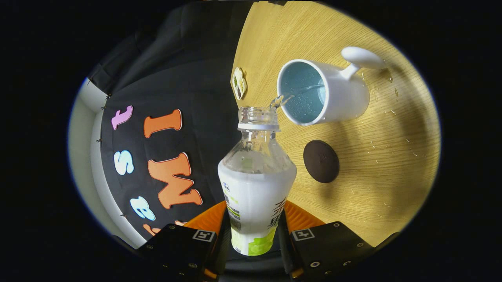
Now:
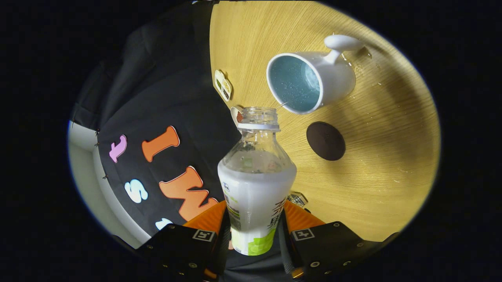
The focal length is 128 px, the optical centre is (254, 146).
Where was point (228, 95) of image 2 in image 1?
[241, 94]
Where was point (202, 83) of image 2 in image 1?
[220, 77]
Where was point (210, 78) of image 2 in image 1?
[229, 74]
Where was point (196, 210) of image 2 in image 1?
[176, 197]
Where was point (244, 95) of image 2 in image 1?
[256, 97]
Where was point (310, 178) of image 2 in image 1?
[295, 194]
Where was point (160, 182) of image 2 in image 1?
[150, 160]
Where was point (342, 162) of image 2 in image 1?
[331, 186]
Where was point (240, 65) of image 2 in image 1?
[261, 67]
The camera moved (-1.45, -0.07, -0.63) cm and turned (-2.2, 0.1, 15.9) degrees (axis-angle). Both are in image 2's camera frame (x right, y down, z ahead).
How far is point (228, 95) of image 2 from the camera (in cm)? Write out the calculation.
Same point in image 1: (241, 94)
Lens distortion: too large to triangulate
Depth by eye ≈ 55.3 cm
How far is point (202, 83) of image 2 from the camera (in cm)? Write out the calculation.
Same point in image 1: (220, 77)
Lens distortion: too large to triangulate
Depth by eye ≈ 74.5 cm
